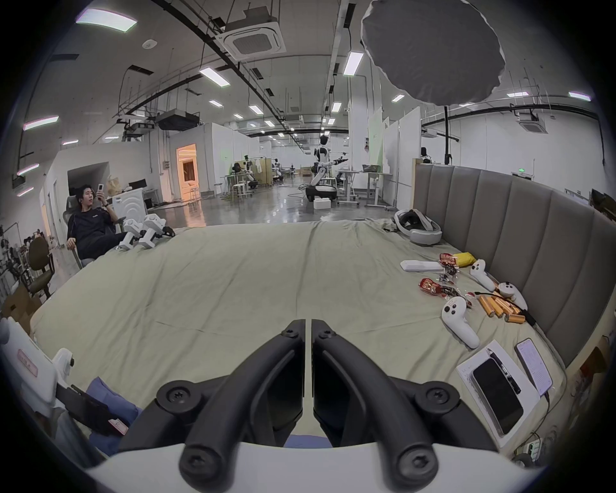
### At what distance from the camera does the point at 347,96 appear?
roughly 5021 millimetres

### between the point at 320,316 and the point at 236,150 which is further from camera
the point at 236,150

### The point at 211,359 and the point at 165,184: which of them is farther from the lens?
the point at 165,184

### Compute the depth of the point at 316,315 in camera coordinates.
roughly 376 millimetres

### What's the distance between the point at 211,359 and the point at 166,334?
roughly 140 millimetres

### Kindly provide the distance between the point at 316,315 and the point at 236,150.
roughly 7996 millimetres

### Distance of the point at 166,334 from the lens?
roughly 291 millimetres

